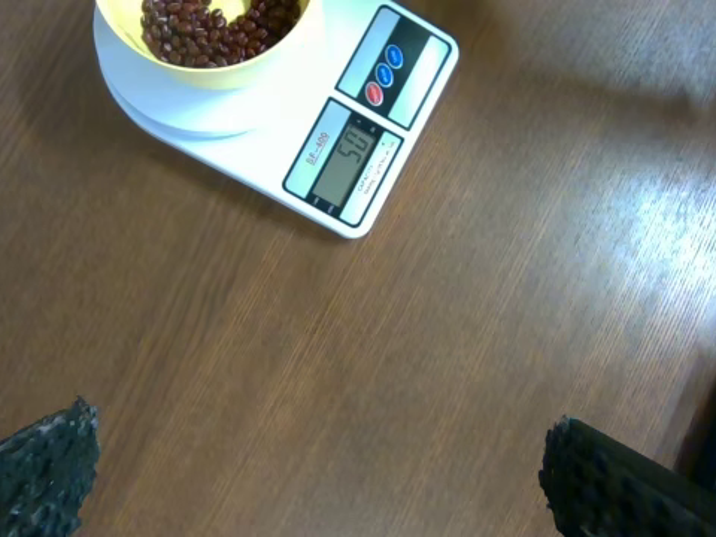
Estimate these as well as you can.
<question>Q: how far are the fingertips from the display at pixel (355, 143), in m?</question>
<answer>0.24 m.</answer>
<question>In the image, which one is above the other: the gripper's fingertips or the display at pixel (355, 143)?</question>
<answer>The display at pixel (355, 143).</answer>
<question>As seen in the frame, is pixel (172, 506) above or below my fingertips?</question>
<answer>Below.</answer>
